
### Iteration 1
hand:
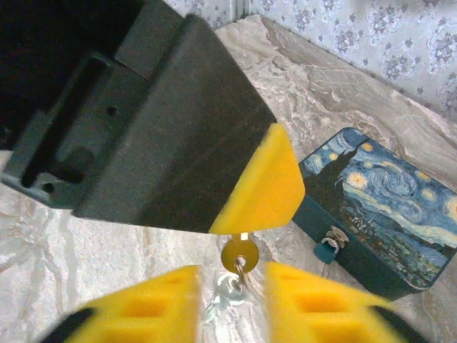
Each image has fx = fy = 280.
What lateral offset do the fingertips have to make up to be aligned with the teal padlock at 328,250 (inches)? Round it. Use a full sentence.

For the fingers to line up with the teal padlock at 328,250, the hand should shift 4 in right.


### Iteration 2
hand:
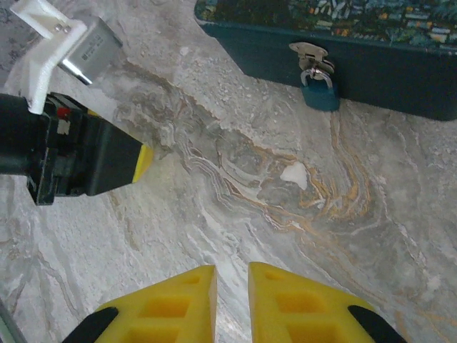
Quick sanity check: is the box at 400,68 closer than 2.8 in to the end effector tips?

no


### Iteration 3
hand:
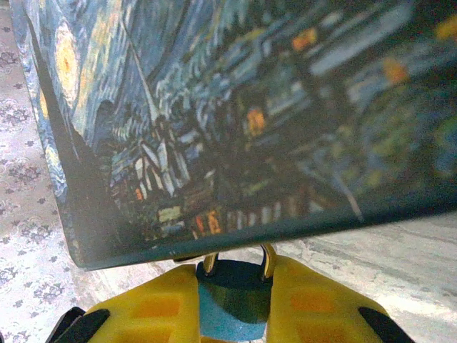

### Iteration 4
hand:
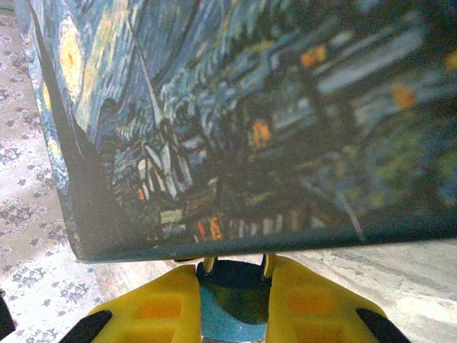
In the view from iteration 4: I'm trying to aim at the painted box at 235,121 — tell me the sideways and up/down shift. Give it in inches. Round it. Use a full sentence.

The planar move that aligns the end effector with the painted box at 235,121 is 0 in right and 2 in up.

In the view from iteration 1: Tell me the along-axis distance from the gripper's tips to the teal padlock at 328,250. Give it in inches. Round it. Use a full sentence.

The approach-axis offset between the TCP and the teal padlock at 328,250 is 7 in.

